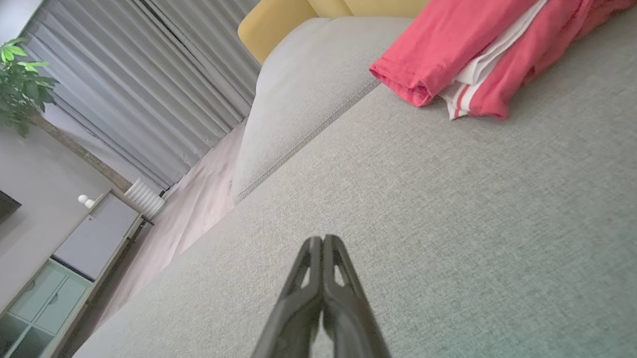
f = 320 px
Between the spot at pixel <402, 284> and the low cabinet near <31, 306>, the distance is 2.4m.
The low cabinet near <31, 306> sits 1.7m from the camera.
Relative to the camera, the spot at pixel <259, 6> sits at a depth of 2.6m.
The distance from the camera to the spot at pixel <91, 166> comes out to 3.1m.
In the depth comparison of the spot at pixel <146, 145> and the spot at pixel <402, 284>, the closer one is the spot at pixel <402, 284>.
The spot at pixel <161, 349> lies at a distance from the spot at pixel <138, 51> of about 3.8m.
